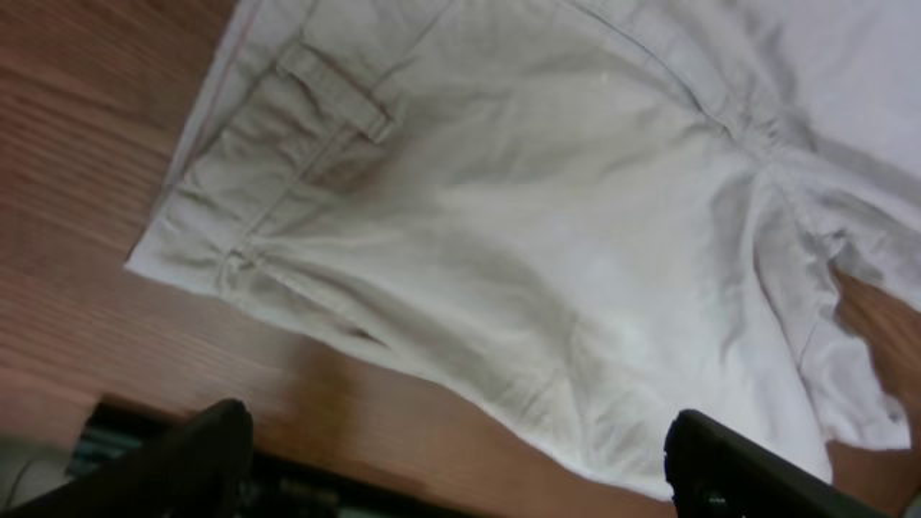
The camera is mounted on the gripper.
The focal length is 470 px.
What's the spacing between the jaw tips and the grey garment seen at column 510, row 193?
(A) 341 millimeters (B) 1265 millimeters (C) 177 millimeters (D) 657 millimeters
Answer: C
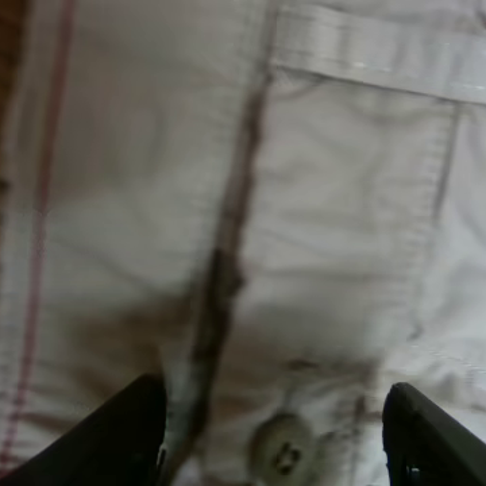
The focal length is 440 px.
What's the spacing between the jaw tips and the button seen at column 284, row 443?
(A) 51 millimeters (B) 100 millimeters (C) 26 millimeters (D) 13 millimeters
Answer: D
